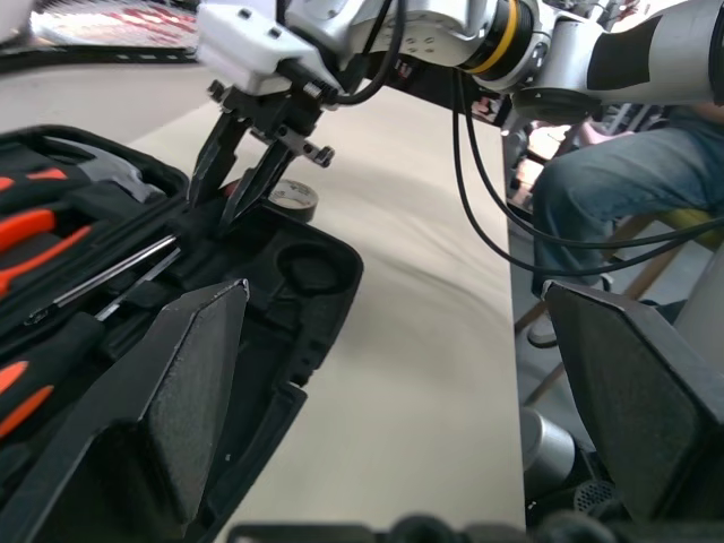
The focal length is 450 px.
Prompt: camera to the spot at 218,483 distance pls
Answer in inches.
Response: About 7.4 in from the camera.

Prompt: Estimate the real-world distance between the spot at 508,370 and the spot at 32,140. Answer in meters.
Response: It's about 0.381 m.

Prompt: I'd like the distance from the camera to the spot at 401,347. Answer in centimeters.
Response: Around 30.4 cm.

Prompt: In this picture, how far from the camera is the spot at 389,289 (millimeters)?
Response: That's 349 mm.

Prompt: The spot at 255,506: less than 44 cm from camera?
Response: yes

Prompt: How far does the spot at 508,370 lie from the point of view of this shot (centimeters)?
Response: Close to 31.8 cm.

